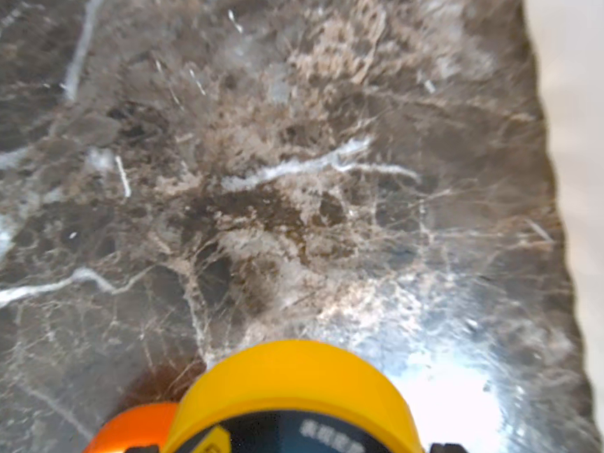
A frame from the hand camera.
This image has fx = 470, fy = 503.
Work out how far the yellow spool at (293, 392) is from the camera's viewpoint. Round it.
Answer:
around 8 centimeters
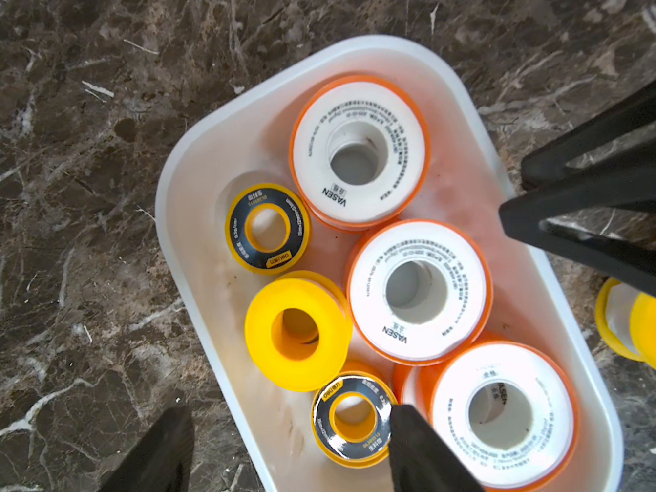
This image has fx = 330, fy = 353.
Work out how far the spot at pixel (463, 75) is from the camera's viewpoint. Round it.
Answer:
around 22 centimeters
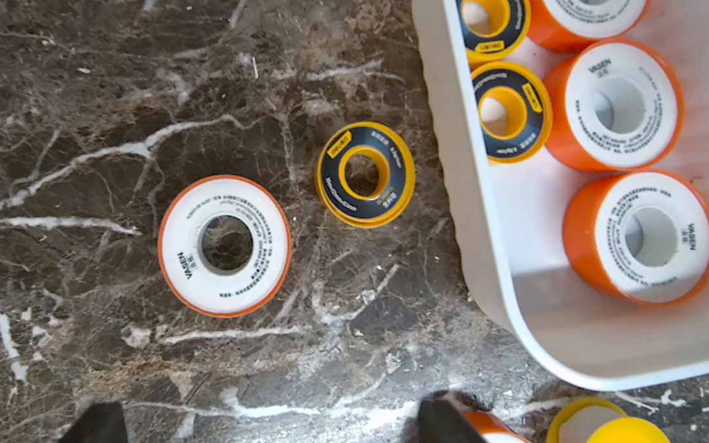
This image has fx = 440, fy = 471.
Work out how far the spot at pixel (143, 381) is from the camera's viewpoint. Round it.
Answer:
around 24 centimeters
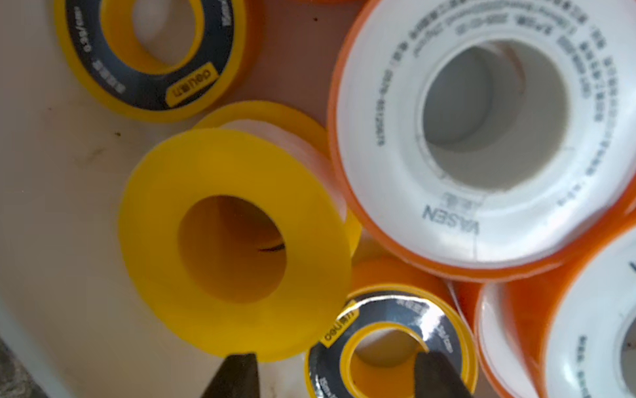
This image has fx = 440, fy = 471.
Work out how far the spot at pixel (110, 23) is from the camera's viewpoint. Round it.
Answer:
around 12 centimeters
